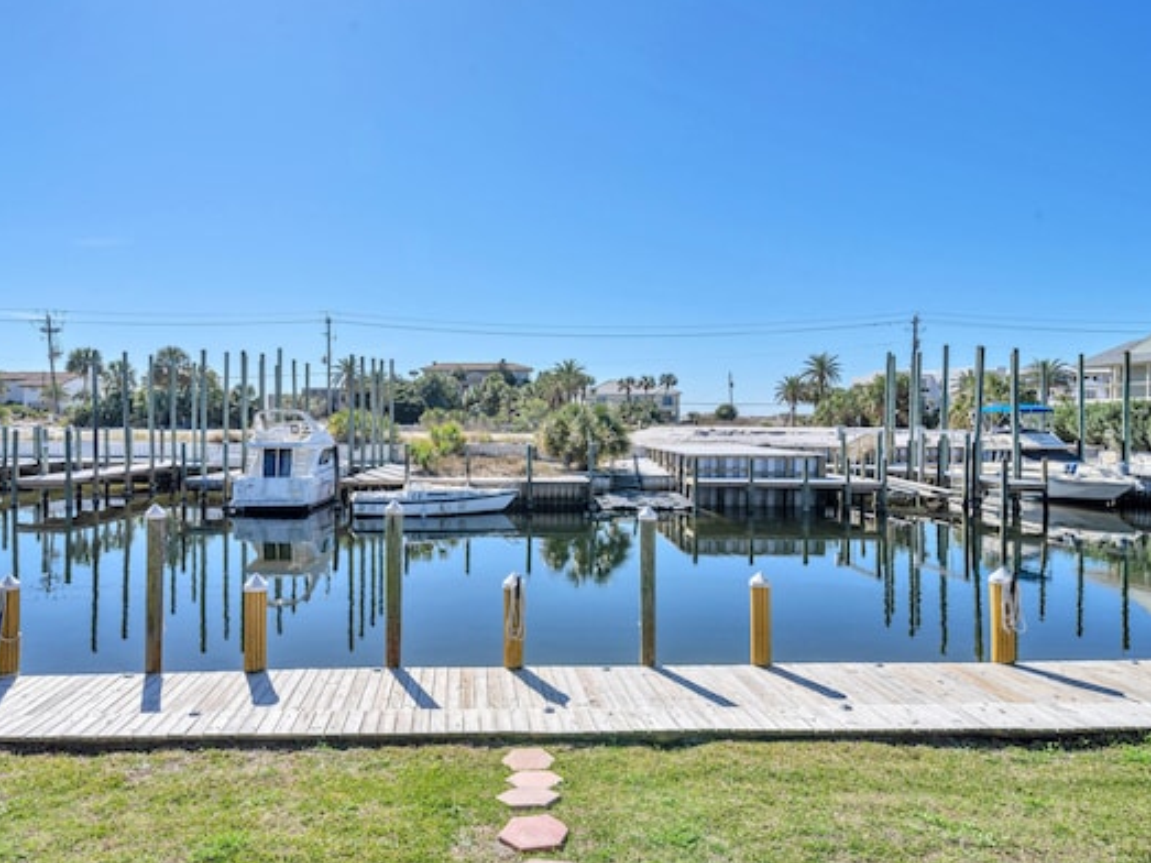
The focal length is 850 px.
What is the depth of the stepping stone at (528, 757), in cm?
679.7
